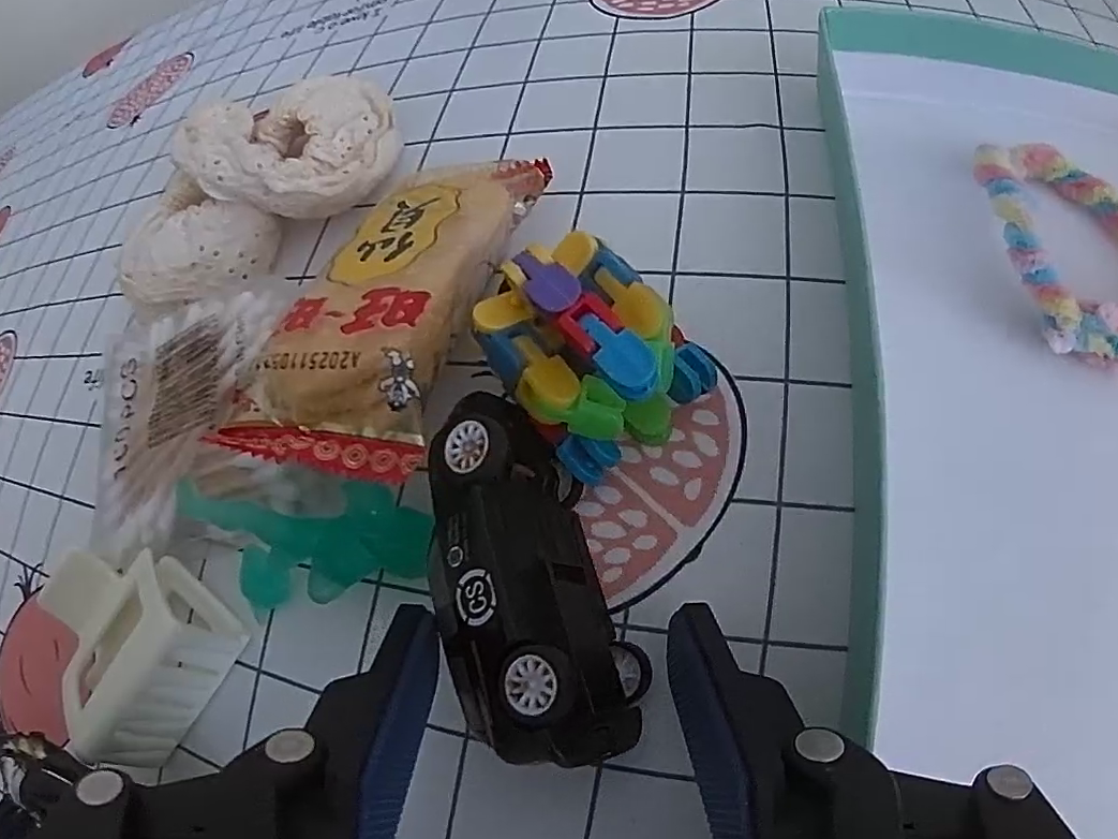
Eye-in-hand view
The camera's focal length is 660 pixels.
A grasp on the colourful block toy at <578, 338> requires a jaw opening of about 2 inches.
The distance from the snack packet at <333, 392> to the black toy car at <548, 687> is 3 inches.
